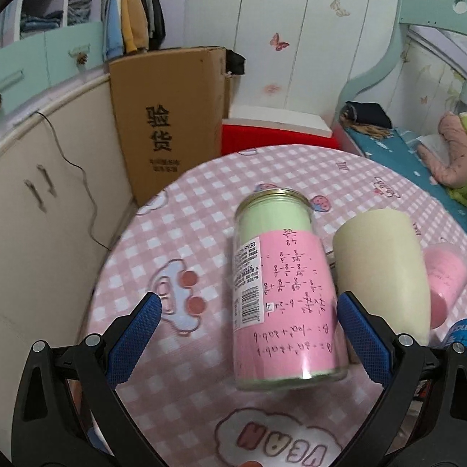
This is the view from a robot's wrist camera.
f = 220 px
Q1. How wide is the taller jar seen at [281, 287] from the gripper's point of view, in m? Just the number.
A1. 0.060

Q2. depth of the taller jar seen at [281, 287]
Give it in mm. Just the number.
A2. 111

